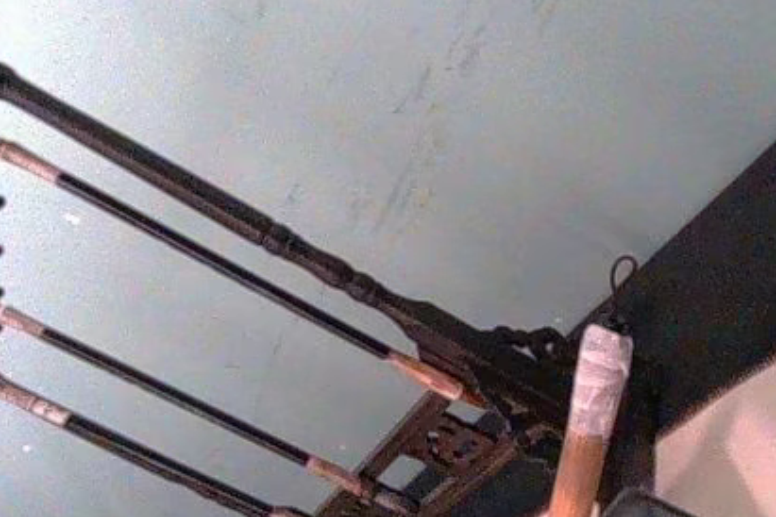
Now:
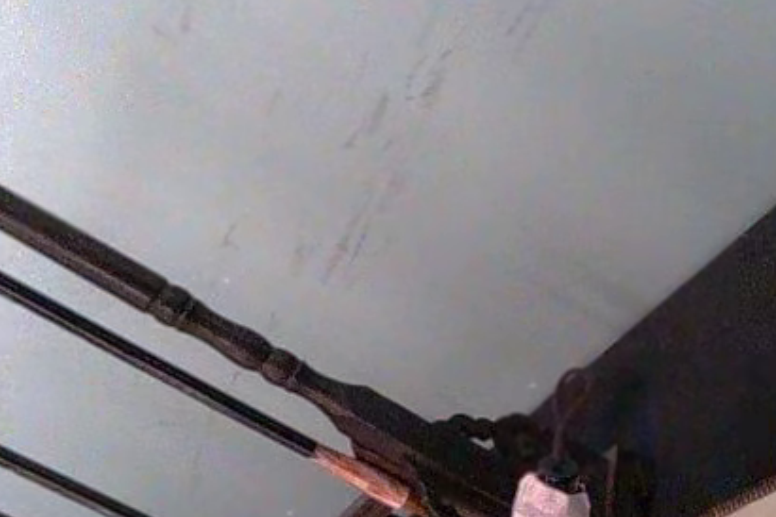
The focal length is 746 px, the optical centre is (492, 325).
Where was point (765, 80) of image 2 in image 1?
[751, 44]
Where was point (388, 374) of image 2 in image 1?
hidden
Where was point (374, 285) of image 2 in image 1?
[419, 234]
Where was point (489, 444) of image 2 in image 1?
[526, 350]
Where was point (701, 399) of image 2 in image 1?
[700, 314]
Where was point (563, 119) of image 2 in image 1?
[581, 83]
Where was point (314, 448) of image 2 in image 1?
[388, 351]
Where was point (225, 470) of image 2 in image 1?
[285, 408]
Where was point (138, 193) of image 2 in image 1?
[215, 158]
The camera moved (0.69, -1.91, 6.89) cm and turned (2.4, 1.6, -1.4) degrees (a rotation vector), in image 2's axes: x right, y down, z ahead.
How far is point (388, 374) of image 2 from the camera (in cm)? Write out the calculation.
In image 1: hidden, so can't triangulate
Depth ≈ 50.2 cm
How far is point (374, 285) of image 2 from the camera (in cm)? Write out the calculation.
In image 1: (419, 234)
Lens distortion: small
Without the rotation = (419, 234) rotated by (-2.4, -1.6, 1.4) degrees = (400, 263)
Parallax in x = 400 − 374 = 26 px
Pixels from centre = 400 − 492 = -92 px
Depth = (focal length × move right − pixels from centre × move ahead) / parallax = (746 × 0.69 − (-92) × 6.89) / 26 = (514.74 − (-633.88)) / 26 = 1148.62 / 26 = 44.2 cm
